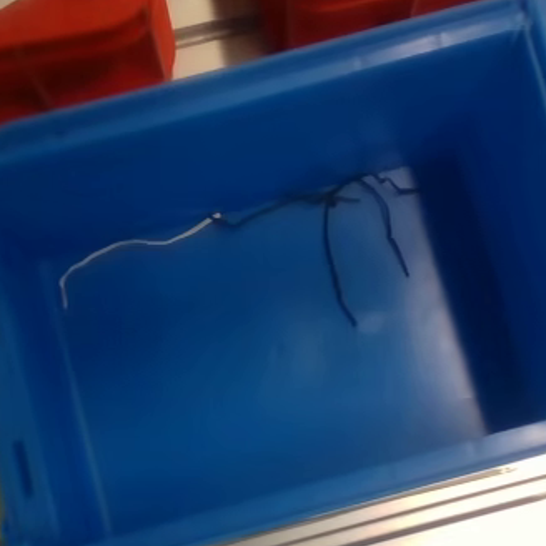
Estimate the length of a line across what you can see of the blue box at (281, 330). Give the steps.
True size ~ 14.9 cm
Edges: (210, 73), (331, 510)
Size in pixels = sqrt((331 - 210)**2 + (510 - 73)**2) = 453 px
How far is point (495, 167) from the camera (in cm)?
41.1
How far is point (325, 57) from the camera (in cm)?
33.9
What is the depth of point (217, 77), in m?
0.337
